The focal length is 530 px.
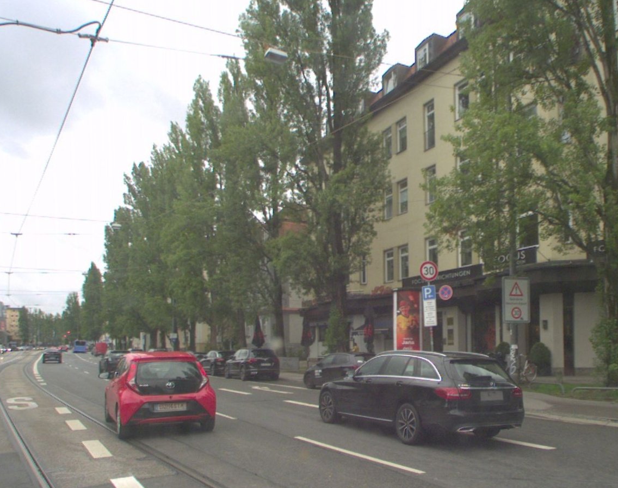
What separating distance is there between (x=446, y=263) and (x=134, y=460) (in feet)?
85.2

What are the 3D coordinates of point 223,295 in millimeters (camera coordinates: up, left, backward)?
(-4273, 6732, -43576)

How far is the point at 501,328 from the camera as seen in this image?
2585 centimetres

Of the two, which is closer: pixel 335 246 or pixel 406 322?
pixel 406 322

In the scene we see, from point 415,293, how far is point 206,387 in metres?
16.3

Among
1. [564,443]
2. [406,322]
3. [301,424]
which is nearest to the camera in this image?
[564,443]

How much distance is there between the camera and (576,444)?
24.8ft

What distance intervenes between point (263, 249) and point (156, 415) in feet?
93.6

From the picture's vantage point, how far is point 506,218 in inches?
580

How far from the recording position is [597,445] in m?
7.45

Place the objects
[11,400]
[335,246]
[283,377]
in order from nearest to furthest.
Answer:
[11,400]
[283,377]
[335,246]

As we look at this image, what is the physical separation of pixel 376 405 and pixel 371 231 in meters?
23.4

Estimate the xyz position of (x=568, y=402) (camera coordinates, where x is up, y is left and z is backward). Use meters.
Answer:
(-3.92, -6.63, -12.39)

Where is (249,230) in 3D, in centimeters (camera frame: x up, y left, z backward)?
(75, 381, -3637)

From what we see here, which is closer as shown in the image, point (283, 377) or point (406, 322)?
point (406, 322)

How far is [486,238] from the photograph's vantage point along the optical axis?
629 inches

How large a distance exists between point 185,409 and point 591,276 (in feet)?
57.4

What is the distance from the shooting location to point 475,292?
26.1 meters

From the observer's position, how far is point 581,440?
7955 millimetres

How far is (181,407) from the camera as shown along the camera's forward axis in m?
8.68

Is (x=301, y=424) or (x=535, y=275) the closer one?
(x=301, y=424)

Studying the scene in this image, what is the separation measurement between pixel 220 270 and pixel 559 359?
30894 mm

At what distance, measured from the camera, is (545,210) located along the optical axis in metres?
13.3
